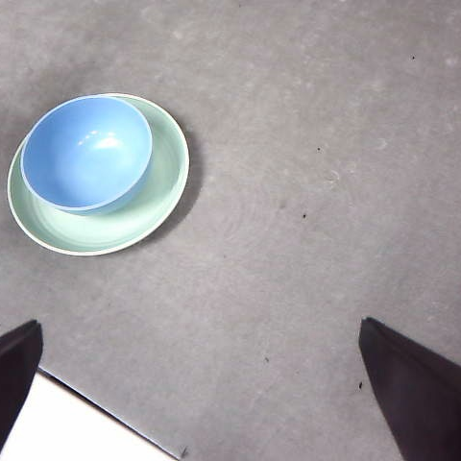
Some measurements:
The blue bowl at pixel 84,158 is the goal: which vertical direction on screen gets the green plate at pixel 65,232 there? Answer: up
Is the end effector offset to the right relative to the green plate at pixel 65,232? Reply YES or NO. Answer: YES
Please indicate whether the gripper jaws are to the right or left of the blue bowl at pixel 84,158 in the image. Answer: right
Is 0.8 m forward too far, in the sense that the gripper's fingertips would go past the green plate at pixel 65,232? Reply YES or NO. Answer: YES
